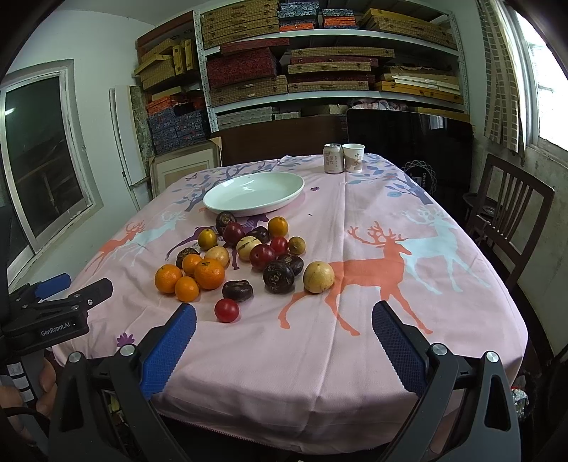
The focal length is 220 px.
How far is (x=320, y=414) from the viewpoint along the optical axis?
0.148 meters

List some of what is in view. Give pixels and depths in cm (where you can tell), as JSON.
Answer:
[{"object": "drink can", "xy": [333, 159], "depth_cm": 63.7}, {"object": "wooden chair", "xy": [508, 217]}, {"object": "paper cup", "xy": [353, 157], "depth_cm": 61.3}, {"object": "empty white plate", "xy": [254, 193], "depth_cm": 58.5}]

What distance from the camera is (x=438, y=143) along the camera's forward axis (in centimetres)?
109.3

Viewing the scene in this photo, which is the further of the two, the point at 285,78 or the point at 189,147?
the point at 189,147

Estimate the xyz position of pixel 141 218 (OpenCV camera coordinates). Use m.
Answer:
(-0.447, -0.075, 0.569)

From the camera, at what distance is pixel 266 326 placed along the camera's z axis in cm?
23.2

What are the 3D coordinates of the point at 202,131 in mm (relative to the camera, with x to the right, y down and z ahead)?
(-631, -845, 1432)

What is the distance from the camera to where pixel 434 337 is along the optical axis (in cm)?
18.0

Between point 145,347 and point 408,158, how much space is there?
1.536m

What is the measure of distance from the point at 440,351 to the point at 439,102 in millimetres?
1754

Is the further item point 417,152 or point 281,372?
point 417,152

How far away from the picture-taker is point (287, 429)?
0.499 feet

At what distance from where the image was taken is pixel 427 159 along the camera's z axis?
1166 mm

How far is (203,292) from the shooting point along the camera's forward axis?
0.297 m

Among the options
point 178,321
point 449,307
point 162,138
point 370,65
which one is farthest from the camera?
point 162,138

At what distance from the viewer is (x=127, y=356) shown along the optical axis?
0.058 meters

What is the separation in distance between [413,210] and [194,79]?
1.913 m

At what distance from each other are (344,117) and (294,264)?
1301 mm
